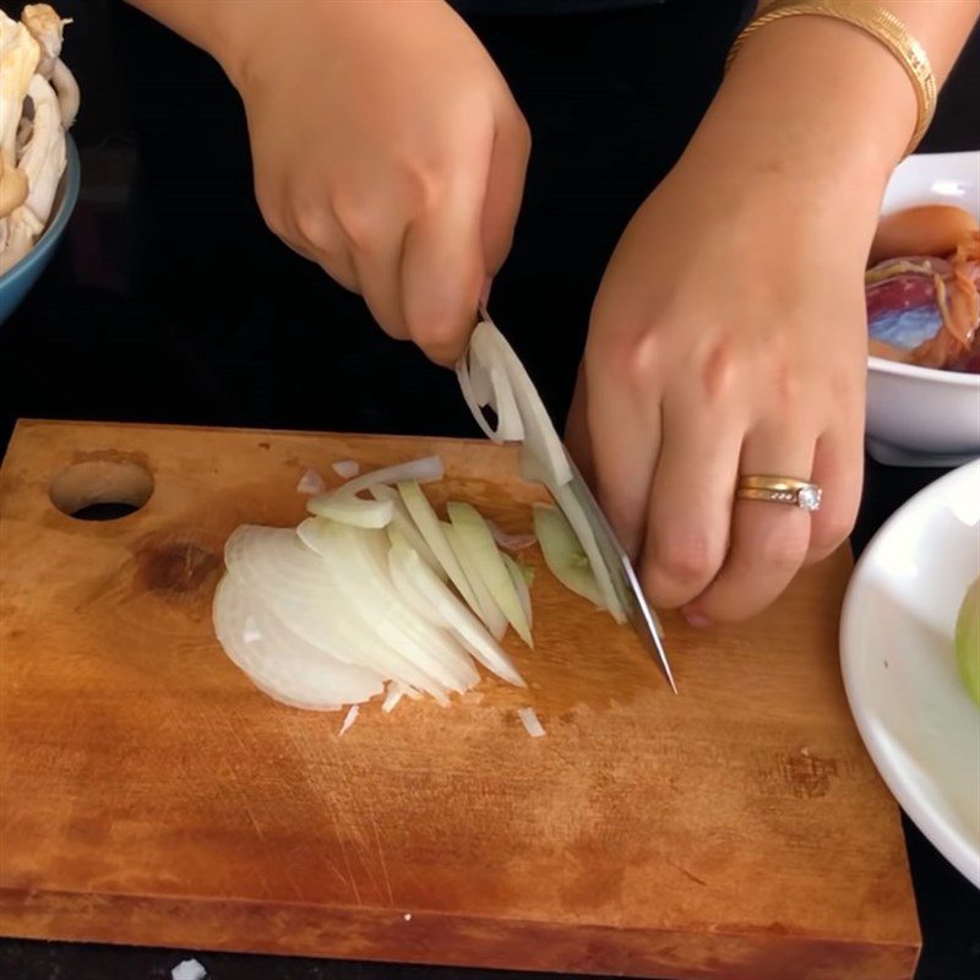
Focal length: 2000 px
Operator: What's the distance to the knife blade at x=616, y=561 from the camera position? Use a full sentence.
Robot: Along the camera's viewing axis, the knife blade at x=616, y=561 is 53 centimeters out.
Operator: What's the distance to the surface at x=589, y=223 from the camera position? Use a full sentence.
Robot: Along the camera's viewing axis, the surface at x=589, y=223 is 67 centimeters out.
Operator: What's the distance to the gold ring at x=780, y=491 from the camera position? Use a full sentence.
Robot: Along the camera's viewing axis, the gold ring at x=780, y=491 is 49 centimeters out.
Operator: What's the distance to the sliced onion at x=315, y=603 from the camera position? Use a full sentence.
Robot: Along the camera's viewing axis, the sliced onion at x=315, y=603 is 55 centimeters out.
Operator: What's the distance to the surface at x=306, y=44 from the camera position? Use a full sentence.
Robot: Along the camera's viewing axis, the surface at x=306, y=44 is 52 centimeters out.
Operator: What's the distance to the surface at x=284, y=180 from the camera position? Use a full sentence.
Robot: Along the camera's viewing axis, the surface at x=284, y=180 is 52 centimeters out.
